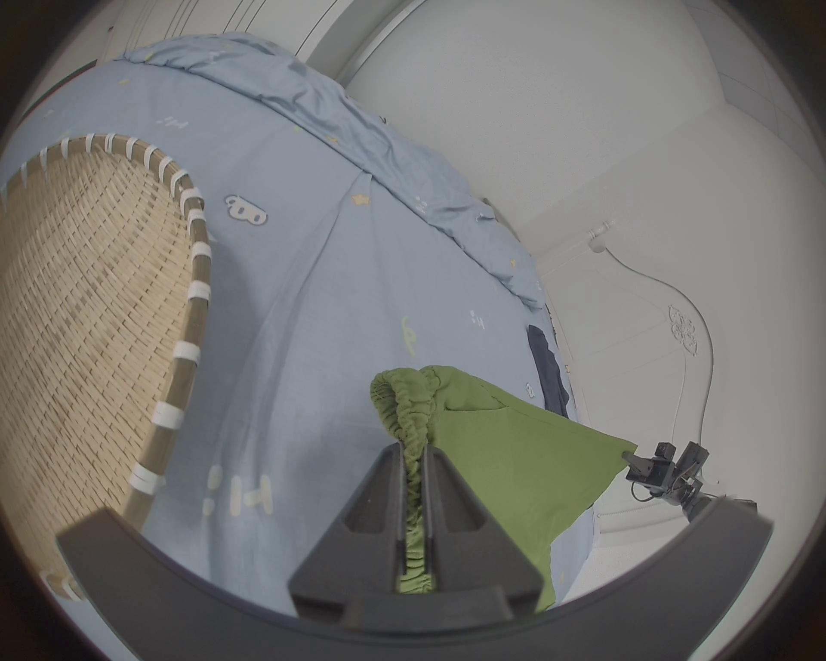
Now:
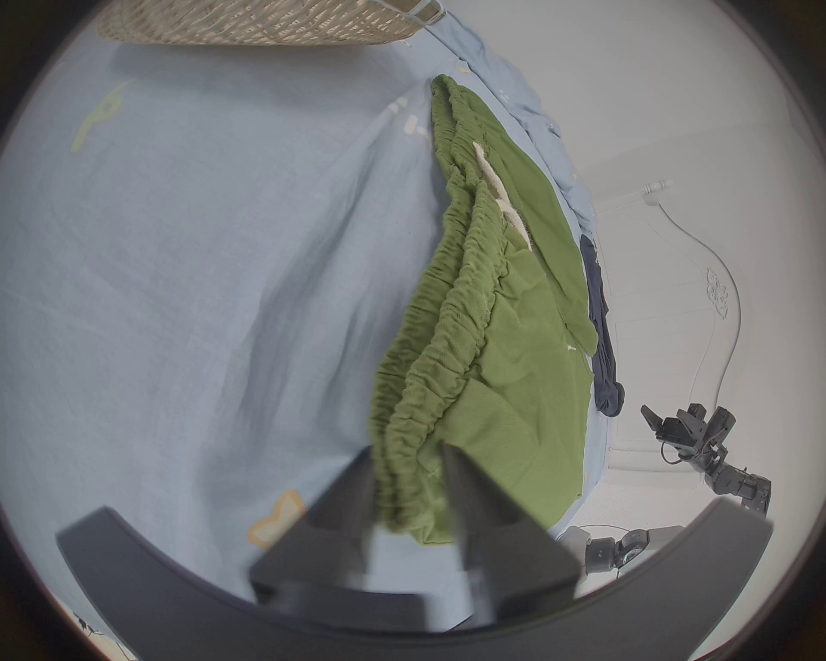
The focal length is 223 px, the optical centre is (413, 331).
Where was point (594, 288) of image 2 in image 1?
[548, 382]
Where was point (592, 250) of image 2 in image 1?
[541, 338]
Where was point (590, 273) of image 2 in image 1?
[543, 368]
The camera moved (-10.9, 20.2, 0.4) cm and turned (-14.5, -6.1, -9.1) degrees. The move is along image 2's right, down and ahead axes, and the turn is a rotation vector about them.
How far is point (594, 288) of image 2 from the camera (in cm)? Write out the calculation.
Same point in image 1: (548, 382)
Lens distortion: too large to triangulate
Depth by eye ≈ 54.9 cm
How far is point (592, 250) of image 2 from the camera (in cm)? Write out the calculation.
Same point in image 1: (541, 338)
Lens distortion: too large to triangulate
Depth by eye ≈ 57.4 cm
